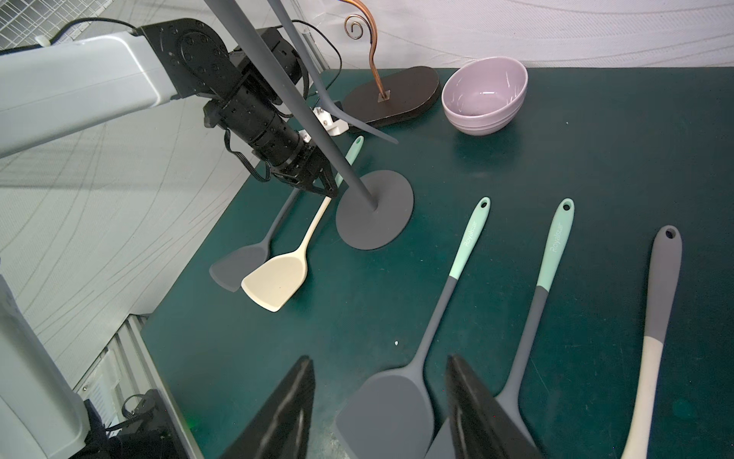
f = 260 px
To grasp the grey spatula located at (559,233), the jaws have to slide right.
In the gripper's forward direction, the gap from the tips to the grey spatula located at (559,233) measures 204 mm.
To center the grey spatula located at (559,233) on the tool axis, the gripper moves 213 mm to the right and 57 mm down.
